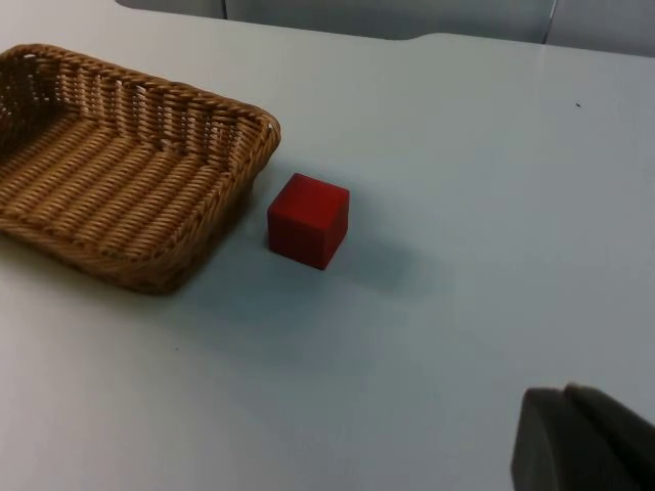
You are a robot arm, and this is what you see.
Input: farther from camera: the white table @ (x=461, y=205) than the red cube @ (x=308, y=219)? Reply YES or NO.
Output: YES
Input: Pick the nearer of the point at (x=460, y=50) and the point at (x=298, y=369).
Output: the point at (x=298, y=369)
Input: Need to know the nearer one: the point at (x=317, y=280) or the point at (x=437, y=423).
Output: the point at (x=437, y=423)
